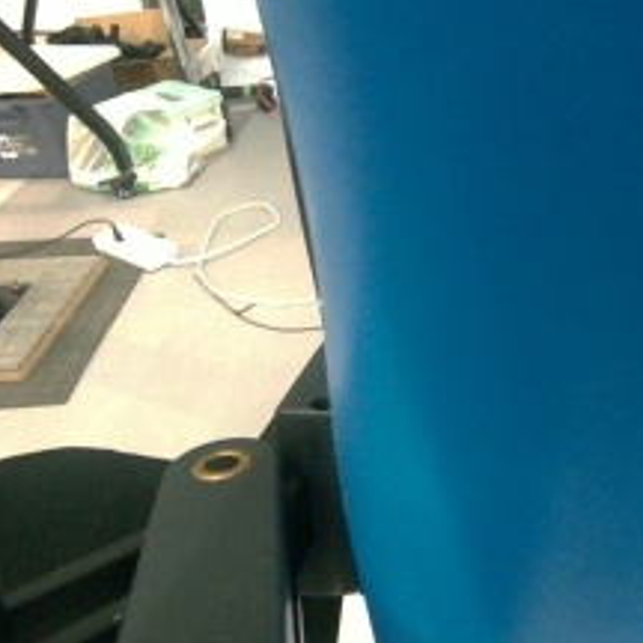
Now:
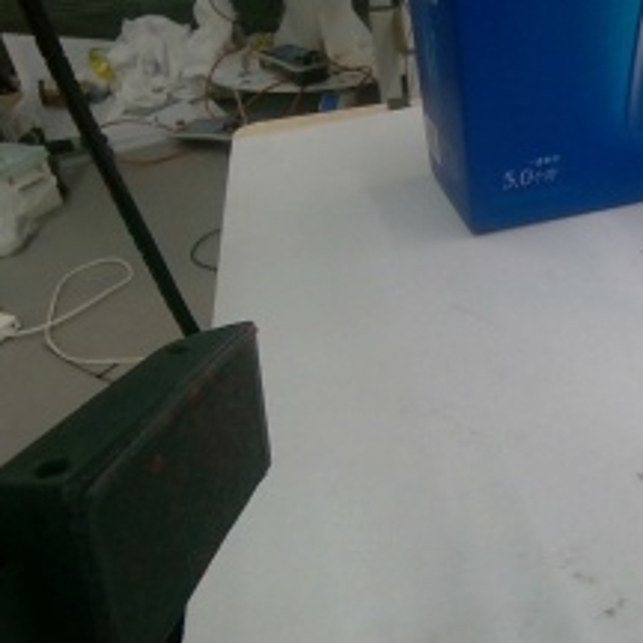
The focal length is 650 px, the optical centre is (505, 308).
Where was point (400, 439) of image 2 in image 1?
hidden
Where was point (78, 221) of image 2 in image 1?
[237, 165]
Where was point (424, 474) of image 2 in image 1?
hidden
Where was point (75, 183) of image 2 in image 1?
[239, 128]
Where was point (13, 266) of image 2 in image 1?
[179, 198]
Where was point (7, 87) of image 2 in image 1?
[196, 32]
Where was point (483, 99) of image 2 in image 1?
hidden
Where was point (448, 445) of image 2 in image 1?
hidden
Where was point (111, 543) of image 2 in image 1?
on the gripper
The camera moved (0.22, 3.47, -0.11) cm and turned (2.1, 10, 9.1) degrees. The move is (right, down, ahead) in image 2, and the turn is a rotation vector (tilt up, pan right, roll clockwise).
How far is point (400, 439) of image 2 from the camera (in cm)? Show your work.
In image 1: hidden, so can't triangulate
Depth by eye: about 26.0 cm
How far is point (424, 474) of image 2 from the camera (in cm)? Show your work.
In image 1: hidden, so can't triangulate
Depth by eye: about 24.5 cm
